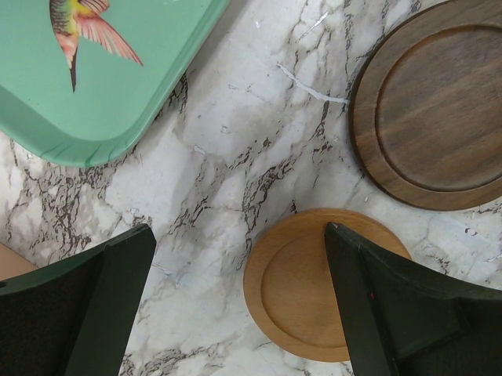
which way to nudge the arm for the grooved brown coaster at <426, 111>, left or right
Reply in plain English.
In the photo, the grooved brown coaster at <426, 111> is found to the right of the gripper.

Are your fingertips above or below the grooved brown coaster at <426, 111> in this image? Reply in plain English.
The fingertips appear below the grooved brown coaster at <426, 111> in the image.

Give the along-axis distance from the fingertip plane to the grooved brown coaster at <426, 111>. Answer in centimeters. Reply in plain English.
Measured along the approach axis, the fingertips are short of the grooved brown coaster at <426, 111> by 3.1 cm.

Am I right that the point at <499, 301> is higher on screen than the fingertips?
No.

